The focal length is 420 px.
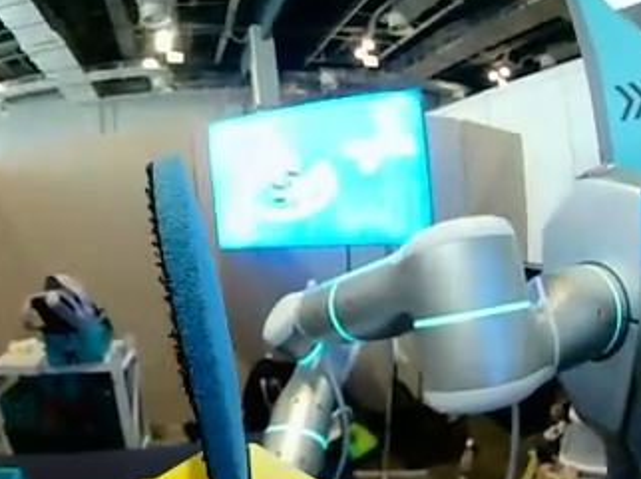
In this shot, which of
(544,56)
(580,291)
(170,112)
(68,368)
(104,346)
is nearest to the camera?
(580,291)

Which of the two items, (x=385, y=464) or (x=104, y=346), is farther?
(x=385, y=464)

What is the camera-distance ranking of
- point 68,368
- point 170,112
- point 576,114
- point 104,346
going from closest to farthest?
point 68,368, point 104,346, point 576,114, point 170,112

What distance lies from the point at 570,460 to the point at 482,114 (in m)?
2.901

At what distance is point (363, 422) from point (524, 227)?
5.985 feet

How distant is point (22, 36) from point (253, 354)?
17.393ft

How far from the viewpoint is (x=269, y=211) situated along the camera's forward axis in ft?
6.416

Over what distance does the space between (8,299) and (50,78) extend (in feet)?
16.122

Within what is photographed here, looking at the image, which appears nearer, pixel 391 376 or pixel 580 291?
pixel 580 291

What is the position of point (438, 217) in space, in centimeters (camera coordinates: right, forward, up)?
(70.3, 242.5, 13.8)

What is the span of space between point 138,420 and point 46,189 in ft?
4.799

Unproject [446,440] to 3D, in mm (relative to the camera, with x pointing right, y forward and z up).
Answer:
(809, 2253, -1163)

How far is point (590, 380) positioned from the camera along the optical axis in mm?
485

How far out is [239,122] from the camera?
1.933 meters

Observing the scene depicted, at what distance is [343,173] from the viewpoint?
5.892 feet

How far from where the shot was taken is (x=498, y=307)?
0.348m

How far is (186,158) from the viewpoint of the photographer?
2.257 meters

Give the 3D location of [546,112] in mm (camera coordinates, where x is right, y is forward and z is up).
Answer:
(1726, 2742, 974)

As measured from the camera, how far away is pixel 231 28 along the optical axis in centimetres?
573.5

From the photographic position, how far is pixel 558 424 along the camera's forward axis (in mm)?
2209

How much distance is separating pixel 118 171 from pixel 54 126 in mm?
5023

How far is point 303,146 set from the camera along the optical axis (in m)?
1.838

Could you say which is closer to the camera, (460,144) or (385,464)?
(385,464)
